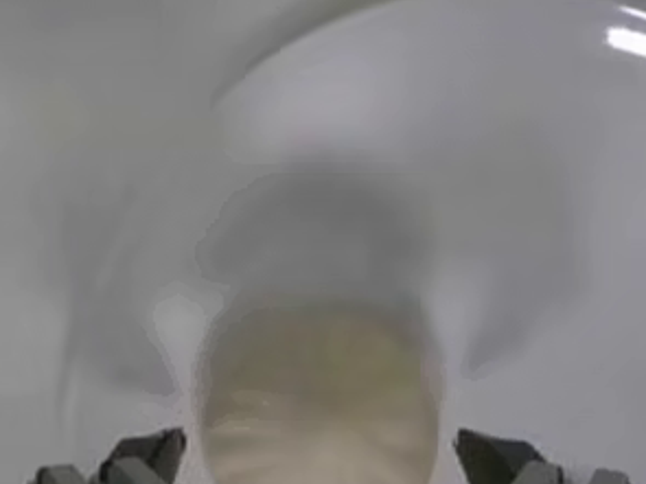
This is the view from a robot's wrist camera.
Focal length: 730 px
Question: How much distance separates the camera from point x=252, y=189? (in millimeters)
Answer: 262

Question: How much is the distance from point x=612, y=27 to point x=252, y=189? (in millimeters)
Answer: 143

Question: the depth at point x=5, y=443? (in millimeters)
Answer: 256

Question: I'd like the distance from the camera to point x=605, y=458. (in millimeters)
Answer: 269

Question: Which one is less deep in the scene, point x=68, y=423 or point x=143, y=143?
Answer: point x=68, y=423

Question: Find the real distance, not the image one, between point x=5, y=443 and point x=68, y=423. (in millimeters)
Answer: 37

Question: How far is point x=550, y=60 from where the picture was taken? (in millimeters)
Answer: 274

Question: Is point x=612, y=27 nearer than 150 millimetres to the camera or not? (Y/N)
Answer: N

